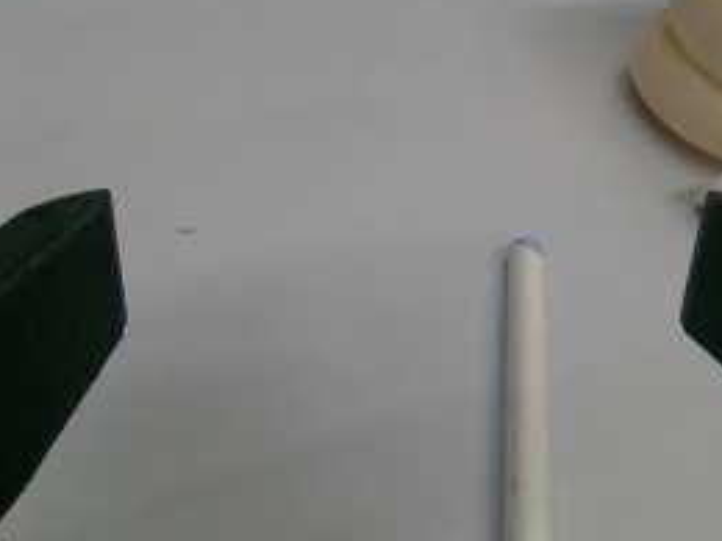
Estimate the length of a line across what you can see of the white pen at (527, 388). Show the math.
Physical size ~ 1.4 cm
Opposite edges: (504, 388), (548, 388)
Size in pixels = 548 - 504 = 44 px
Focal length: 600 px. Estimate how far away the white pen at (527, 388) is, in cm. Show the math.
Distance = focal length * physical size / size in pixels = 600 * 1.4 / 44 = 19.1 cm
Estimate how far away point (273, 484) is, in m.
0.155
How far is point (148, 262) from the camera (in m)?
0.185
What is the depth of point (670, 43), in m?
0.287
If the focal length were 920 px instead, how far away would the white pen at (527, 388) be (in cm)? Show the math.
Distance = focal length * physical size / size in pixels = 920 * 1.4 / 44 = 29.3 cm
